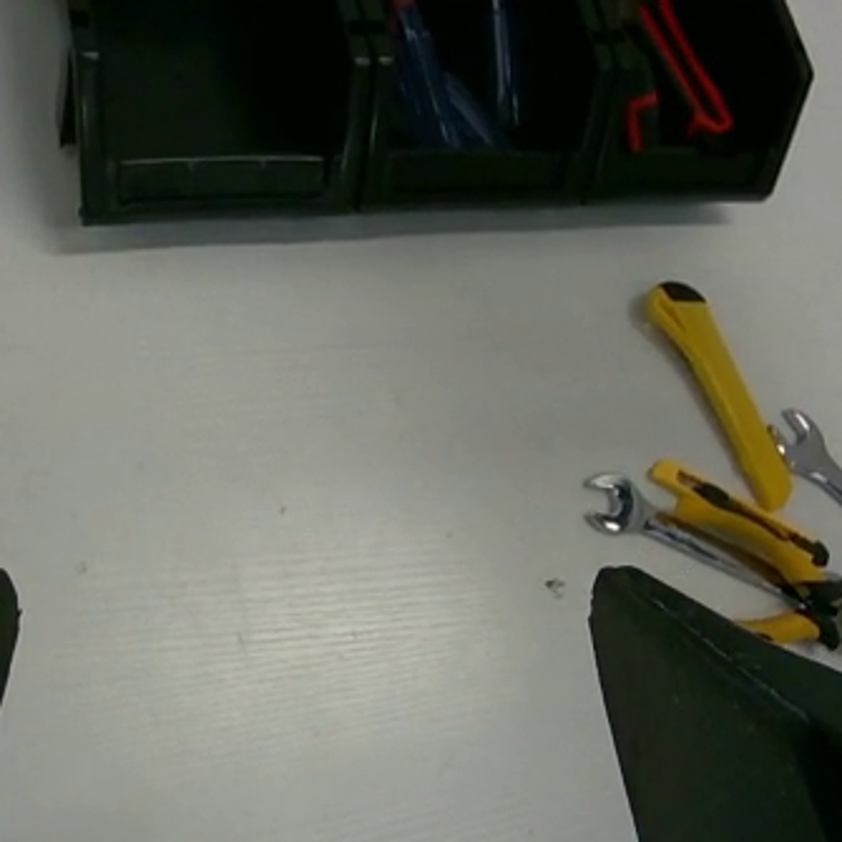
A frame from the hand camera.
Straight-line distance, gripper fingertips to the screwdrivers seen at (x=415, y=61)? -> 0.374 metres.
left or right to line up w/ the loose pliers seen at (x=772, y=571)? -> Right.
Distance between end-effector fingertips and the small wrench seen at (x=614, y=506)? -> 0.338 metres.
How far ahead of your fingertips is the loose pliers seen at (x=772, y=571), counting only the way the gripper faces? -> 0.183 metres.
